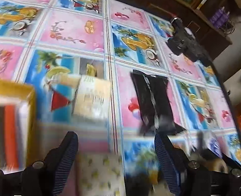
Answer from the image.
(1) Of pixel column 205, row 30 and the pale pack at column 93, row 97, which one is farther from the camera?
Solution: pixel column 205, row 30
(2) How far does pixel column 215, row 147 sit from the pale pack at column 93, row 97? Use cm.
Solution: 26.2 cm
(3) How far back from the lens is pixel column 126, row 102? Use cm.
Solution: 25.5 cm
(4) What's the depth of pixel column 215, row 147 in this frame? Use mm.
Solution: 267 mm
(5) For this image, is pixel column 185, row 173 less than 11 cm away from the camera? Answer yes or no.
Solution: yes
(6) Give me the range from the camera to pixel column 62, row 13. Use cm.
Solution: 30.5 cm
